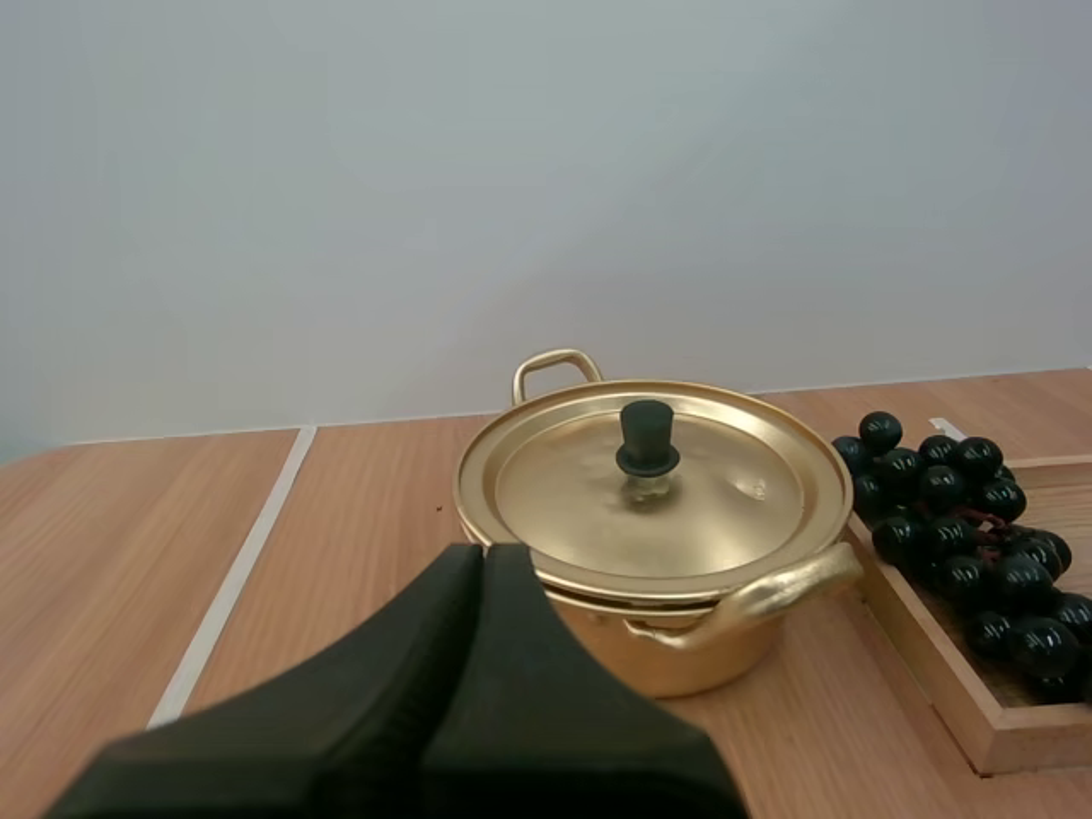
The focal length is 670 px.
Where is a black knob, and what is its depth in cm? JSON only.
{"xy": [645, 453], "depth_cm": 28.2}
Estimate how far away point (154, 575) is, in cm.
35.5
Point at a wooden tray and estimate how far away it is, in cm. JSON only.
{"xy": [1002, 729], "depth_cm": 22.7}
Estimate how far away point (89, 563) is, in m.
0.366
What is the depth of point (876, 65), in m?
0.409
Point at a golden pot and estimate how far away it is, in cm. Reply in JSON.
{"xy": [679, 511], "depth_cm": 26.3}
